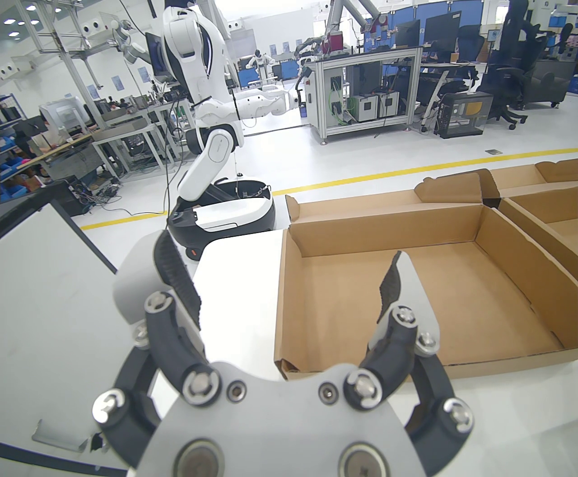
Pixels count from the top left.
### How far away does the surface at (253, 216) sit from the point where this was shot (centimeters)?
Approx. 134.6 centimeters

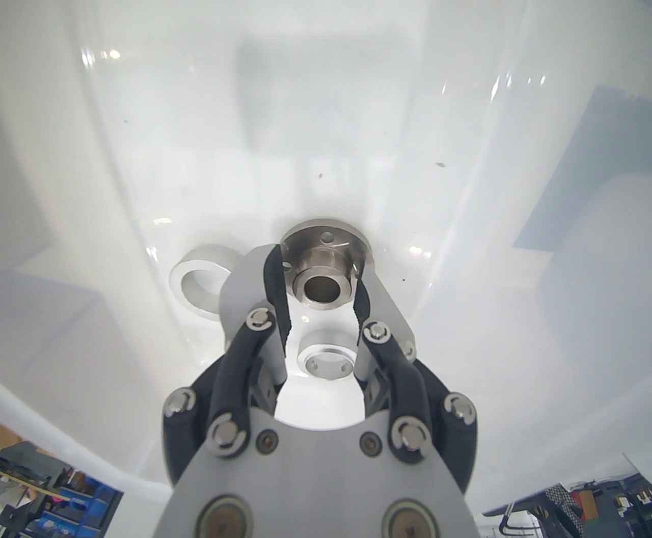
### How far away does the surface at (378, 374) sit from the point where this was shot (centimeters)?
Approx. 7.8 centimeters

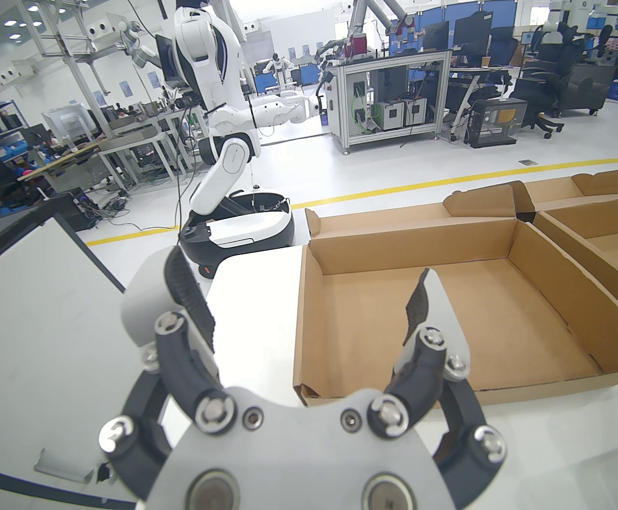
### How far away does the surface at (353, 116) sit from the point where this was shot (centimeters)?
Approx. 278.7 centimeters

